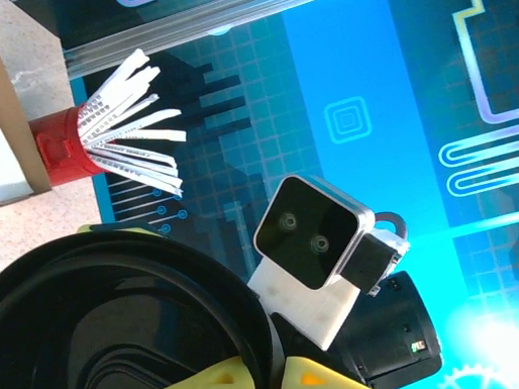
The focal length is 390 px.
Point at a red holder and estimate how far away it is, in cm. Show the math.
Position in the image: (66, 161)
Edges: (54, 113), (78, 179)
Apparent size = sqrt((78 - 54)^2 + (179 - 113)^2) = 70 px
Physical size ≈ 8.5 cm
Distance from the camera = focal length * physical size / apparent size = 390 * 8.5 / 70 = 47.4 cm
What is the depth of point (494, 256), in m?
0.687
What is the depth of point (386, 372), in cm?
24.4
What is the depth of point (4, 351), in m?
0.099
